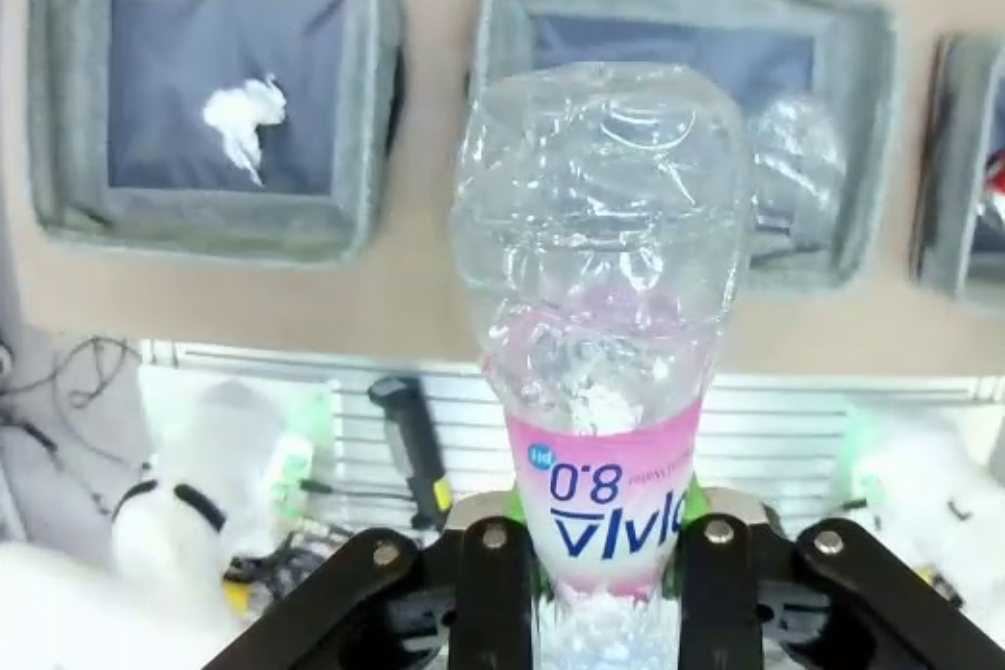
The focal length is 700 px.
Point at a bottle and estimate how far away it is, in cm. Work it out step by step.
Location: (603, 208)
Edges: (476, 328), (724, 328)
Apparent size = 724 − 476 = 248 px
Real size ≈ 3.4 cm
Distance from the camera = focal length × real size / apparent size = 700 × 3.4 / 248 = 9.6 cm
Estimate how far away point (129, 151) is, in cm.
49.1
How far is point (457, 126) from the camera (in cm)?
50.8
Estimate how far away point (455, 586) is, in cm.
10.1
